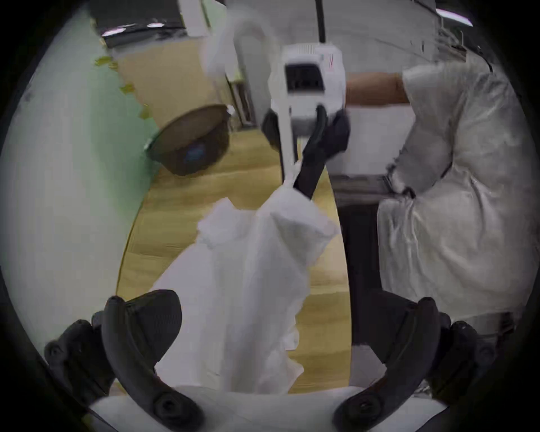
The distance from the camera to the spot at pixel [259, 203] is 440 mm.
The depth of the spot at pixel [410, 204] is 336 mm.
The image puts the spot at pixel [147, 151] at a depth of 469 mm.
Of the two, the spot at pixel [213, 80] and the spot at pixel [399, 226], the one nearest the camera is the spot at pixel [399, 226].
